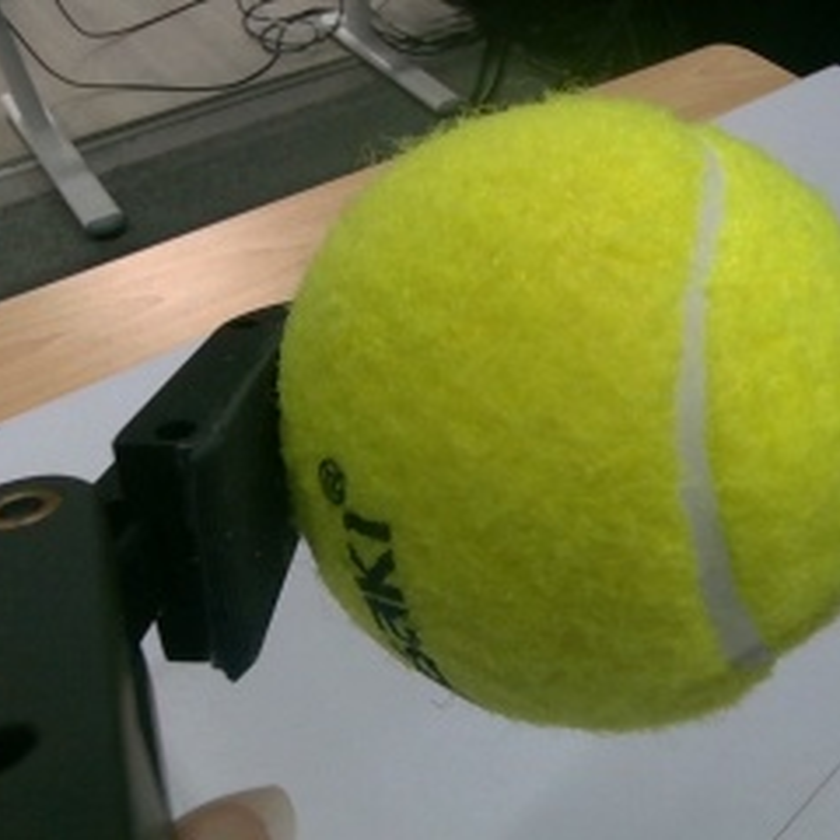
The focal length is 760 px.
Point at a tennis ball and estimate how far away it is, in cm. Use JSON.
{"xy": [589, 372], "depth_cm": 5.0}
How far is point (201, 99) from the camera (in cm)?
181.2
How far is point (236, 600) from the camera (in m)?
0.078
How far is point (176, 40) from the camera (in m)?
1.984
